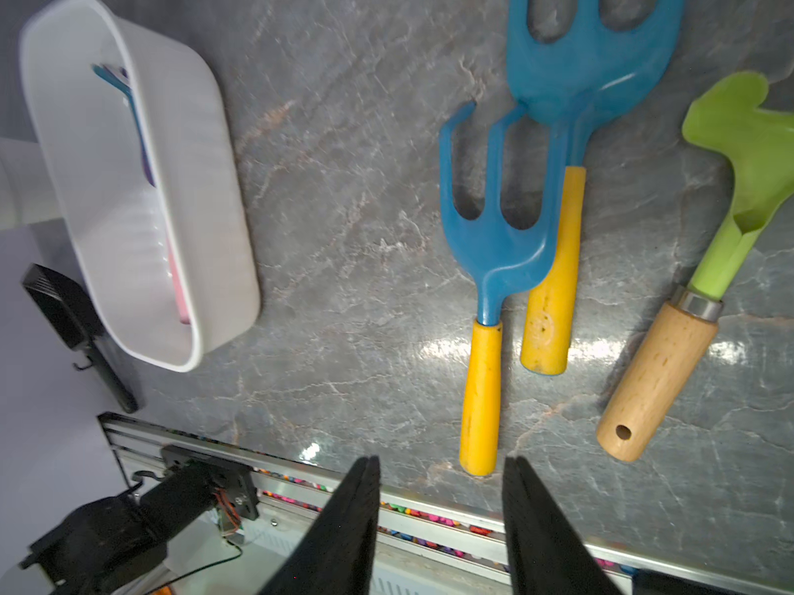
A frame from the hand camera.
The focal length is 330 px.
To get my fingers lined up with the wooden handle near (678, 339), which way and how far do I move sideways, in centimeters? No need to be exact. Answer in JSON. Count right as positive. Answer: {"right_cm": 11}
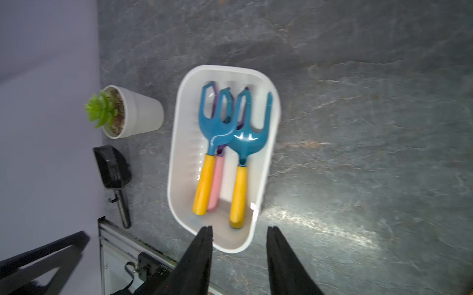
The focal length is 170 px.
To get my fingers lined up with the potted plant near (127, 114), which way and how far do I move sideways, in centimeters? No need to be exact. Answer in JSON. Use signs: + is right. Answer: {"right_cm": -19}
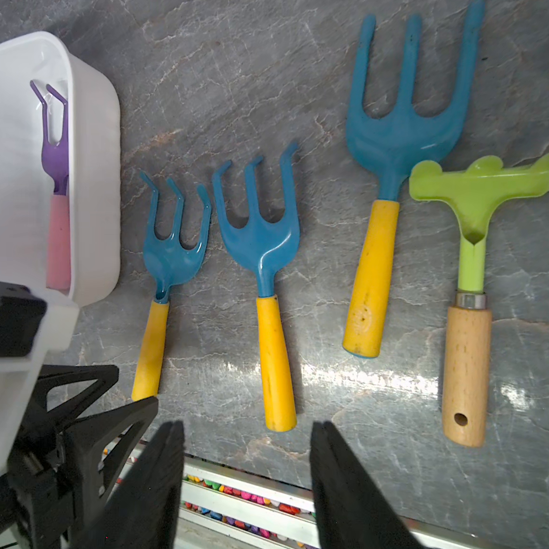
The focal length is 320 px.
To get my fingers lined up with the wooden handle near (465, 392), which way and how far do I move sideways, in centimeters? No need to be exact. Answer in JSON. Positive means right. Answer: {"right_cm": 14}
